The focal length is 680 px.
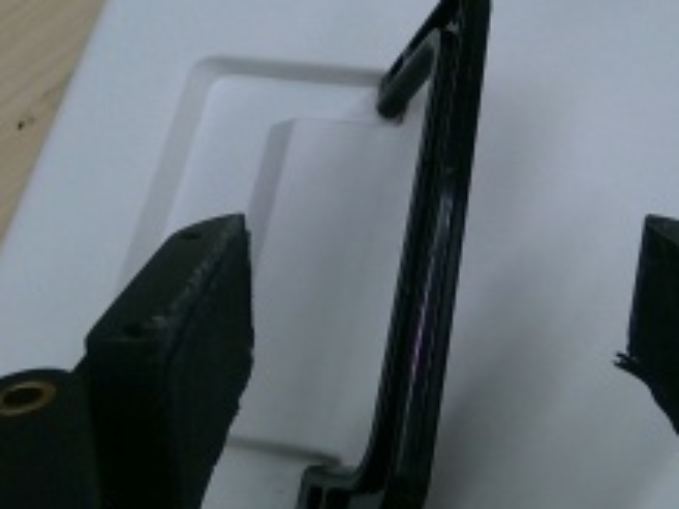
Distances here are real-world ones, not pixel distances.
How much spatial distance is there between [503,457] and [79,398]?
9.8 centimetres

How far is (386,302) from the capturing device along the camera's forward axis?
153 mm

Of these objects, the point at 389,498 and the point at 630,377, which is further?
the point at 630,377

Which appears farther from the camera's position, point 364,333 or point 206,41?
point 206,41

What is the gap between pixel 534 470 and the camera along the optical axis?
0.139m

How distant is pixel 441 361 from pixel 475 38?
0.061 m

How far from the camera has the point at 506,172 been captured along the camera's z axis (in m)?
0.161

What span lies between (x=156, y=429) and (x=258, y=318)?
8.5 centimetres

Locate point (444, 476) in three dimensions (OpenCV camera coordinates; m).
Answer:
(0.022, 0.046, 0.141)

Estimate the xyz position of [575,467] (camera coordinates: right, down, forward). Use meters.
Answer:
(0.049, 0.044, 0.138)

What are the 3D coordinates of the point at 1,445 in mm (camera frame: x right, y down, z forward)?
(-30, 17, 63)

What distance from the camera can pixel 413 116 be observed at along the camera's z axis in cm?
16.6

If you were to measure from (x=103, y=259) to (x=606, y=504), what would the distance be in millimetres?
125

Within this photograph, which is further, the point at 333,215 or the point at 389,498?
the point at 333,215

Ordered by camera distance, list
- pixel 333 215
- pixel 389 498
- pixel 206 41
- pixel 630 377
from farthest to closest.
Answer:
pixel 206 41, pixel 333 215, pixel 630 377, pixel 389 498

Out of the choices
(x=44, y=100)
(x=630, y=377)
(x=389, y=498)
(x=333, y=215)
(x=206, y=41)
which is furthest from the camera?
(x=44, y=100)

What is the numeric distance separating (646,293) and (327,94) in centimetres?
10.6

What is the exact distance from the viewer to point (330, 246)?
159mm

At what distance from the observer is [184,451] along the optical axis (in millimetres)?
75

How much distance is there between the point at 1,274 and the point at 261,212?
64 millimetres

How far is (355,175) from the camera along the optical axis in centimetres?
16.4

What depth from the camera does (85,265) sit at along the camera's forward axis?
0.166 metres

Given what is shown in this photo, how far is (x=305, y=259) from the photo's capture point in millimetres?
160
